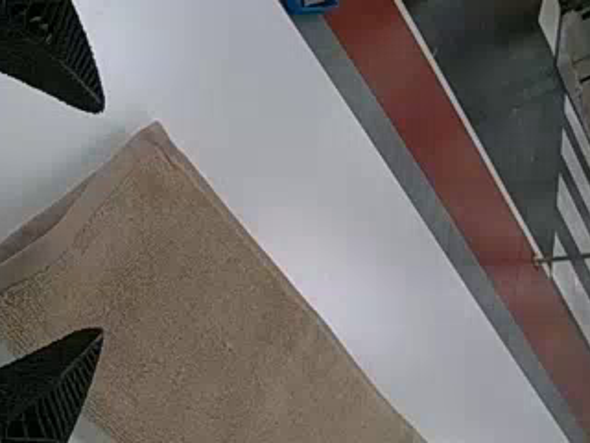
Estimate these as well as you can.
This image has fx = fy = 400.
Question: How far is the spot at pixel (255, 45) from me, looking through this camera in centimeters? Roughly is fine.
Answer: 40

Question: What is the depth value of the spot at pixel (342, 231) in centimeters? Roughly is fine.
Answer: 44

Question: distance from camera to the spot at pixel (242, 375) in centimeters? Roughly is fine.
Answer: 31

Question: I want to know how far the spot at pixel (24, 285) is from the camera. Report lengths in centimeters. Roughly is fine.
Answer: 22

